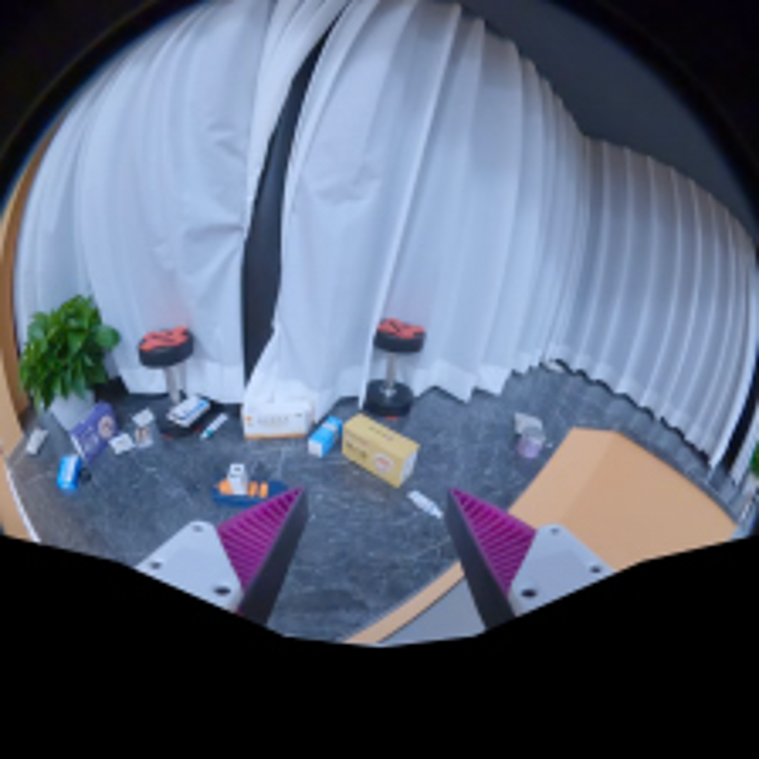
Q: Along whichever side is longest, how long is the yellowish box, in cm? Just the number.
A: 17.6
Q: What's the range from the camera to the yellowish box, in cm? Just the number.
A: 66.2
